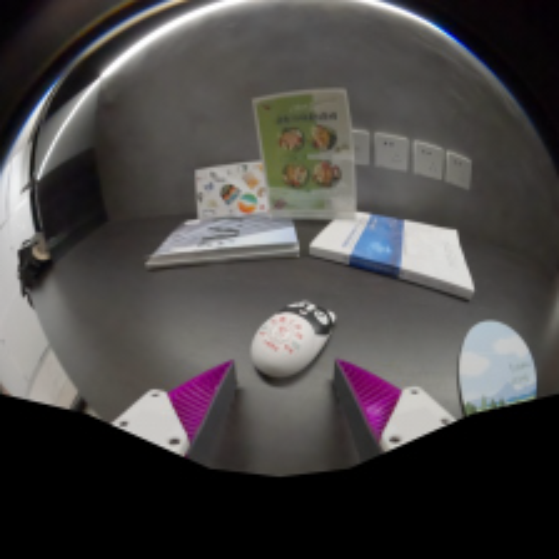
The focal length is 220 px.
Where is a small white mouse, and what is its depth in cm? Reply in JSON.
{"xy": [293, 335], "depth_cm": 19.7}
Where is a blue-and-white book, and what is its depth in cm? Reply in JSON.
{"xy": [403, 248], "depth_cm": 34.8}
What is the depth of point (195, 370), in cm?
20.3
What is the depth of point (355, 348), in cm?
21.9
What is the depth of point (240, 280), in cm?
33.7
